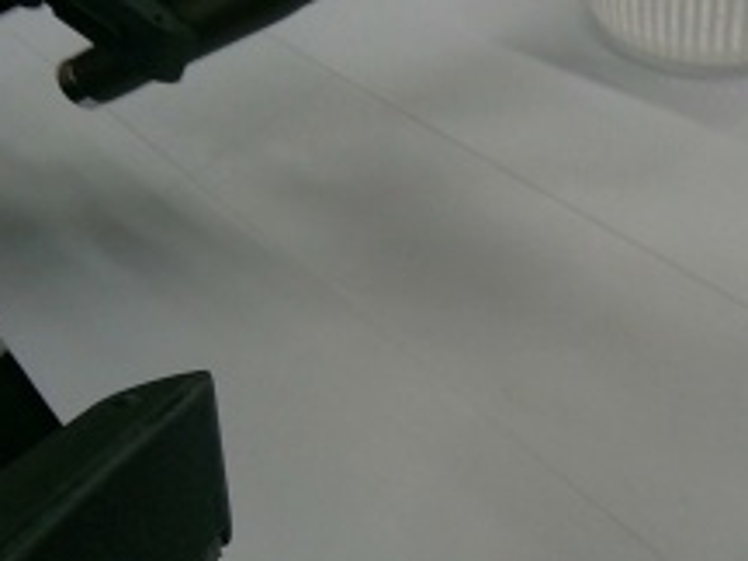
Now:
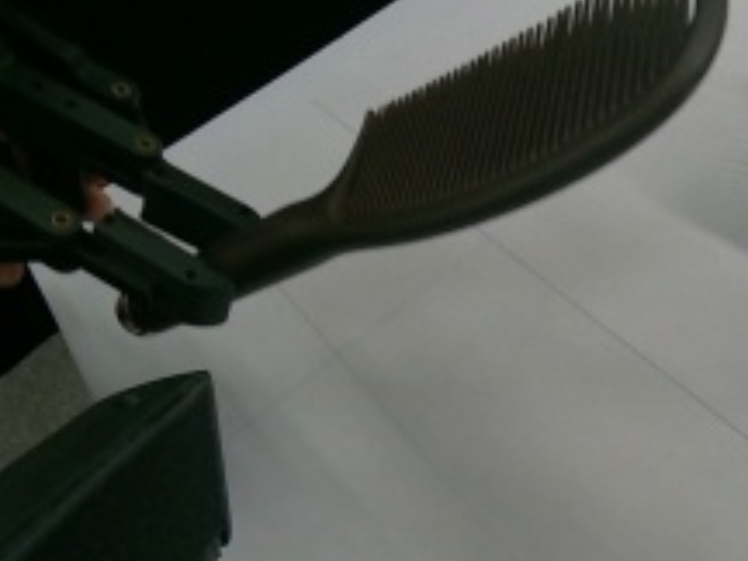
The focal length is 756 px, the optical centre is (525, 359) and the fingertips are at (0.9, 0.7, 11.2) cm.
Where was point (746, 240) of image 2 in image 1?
[568, 64]
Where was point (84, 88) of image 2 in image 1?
out of view
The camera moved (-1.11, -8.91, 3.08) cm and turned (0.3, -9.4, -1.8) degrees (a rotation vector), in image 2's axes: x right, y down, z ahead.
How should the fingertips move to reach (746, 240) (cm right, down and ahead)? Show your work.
Match in image 1: (568, 64)
Lens distortion: small
Without the rotation = (568, 64) rotated by (-0.3, 9.4, 1.8) degrees = (704, 65)
Shift in y = 65 - 240 = -175 px
Pixels from centre = 65 - 359 = -294 px
Depth = (focal length * move down - pixels from centre * move ahead) / shift = (756 * (-8.91) - (-294) * 3.08) / (-175) = (-6735.96 - (-905.52)) / (-175) = -5830.44 / (-175) = 33.3 cm
Right of the camera = (x - centre x) * depth / focal length = (746 - 525) * 33.3 / 756 = 9.7 cm
Down from the camera = (y - centre y) * depth / focal length = (240 - 359) * 33.3 / 756 = -5.2 cm
From the fingertips = (right, down, depth) - fingertips = (9.7, -5.2, 33.3) - (0.9, 0.7, 11.2) = (8.8, -5.9, 22.1) cm
Between the fingers? no
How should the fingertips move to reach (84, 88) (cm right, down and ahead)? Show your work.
Match in image 1: out of view, so can't triangulate
Depth ~ 22.8 cm
Right of the camera ~ -13.4 cm
Down from the camera ~ -8.3 cm
From the fingertips = (right, down, depth) - fingertips = (-13.4, -8.3, 22.8) - (0.9, 0.7, 11.2) = (-14.3, -9.0, 11.6) cm
Between the fingers? no
